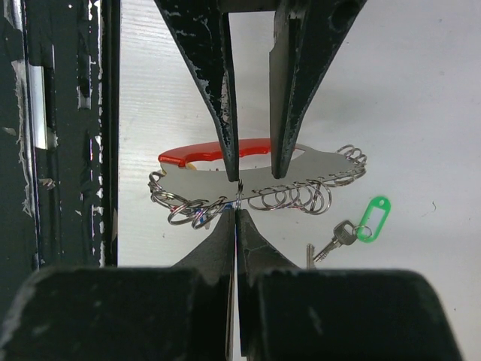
Laterally, the green-tagged key at (378, 210) lies away from the gripper tips by 136mm to the right.
Looking down the gripper's axis, the fingertips are behind the green-tagged key at (378, 210) by 75mm.
